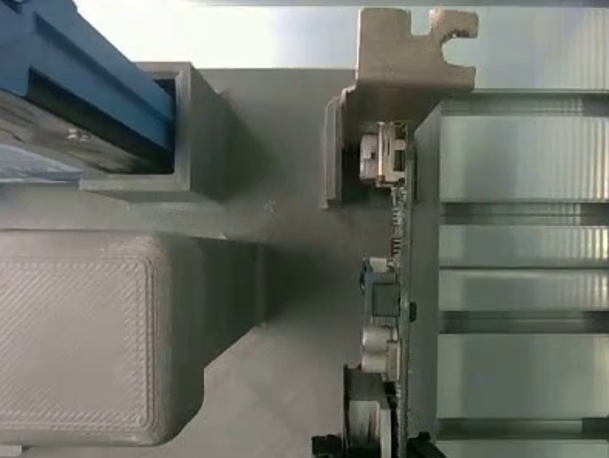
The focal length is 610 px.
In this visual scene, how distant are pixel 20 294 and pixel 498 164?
0.581 feet

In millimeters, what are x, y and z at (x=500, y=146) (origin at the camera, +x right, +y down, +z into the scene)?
(71, -30, 217)

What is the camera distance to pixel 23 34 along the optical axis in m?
0.10

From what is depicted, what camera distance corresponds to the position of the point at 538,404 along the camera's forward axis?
21.2 centimetres

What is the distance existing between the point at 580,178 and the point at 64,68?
0.17m

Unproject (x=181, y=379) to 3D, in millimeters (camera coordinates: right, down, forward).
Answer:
(-16, 20, 79)

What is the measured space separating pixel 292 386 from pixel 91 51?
13.2cm

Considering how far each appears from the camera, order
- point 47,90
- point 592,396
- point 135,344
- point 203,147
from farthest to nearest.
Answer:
point 592,396 → point 203,147 → point 47,90 → point 135,344

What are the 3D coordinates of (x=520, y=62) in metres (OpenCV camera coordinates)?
(0.078, -0.060, 0.218)

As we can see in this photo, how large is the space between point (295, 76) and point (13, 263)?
0.513 ft

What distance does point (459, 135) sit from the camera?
0.22m

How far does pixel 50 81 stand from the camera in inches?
4.44

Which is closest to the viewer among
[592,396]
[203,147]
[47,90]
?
[47,90]

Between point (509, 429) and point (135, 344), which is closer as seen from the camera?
point (135, 344)

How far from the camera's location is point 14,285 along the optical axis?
0.08m

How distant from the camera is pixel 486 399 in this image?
0.21 meters

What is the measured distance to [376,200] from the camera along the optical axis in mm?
215

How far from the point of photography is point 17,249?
7.9 cm

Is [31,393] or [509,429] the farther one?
[509,429]

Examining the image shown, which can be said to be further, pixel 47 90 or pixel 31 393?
pixel 47 90

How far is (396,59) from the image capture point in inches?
4.17

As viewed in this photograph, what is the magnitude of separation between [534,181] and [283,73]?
0.320ft

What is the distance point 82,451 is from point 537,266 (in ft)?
0.58
